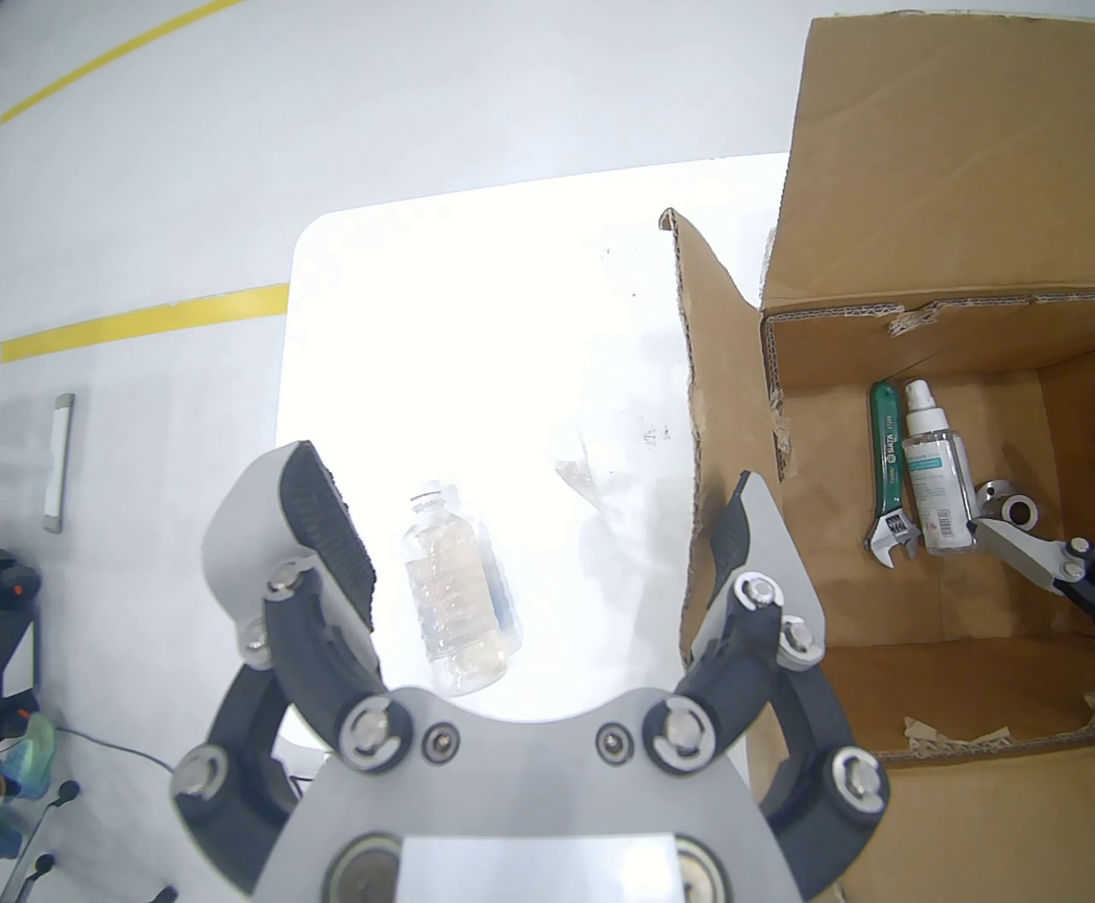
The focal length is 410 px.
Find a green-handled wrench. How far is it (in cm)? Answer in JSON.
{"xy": [895, 528], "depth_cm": 32.3}
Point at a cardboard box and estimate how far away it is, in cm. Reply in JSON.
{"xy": [933, 245], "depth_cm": 18.6}
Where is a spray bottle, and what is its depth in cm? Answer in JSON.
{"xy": [937, 462], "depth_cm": 29.7}
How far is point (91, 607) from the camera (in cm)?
122.7
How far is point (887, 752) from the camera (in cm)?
18.4
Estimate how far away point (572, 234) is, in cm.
41.8
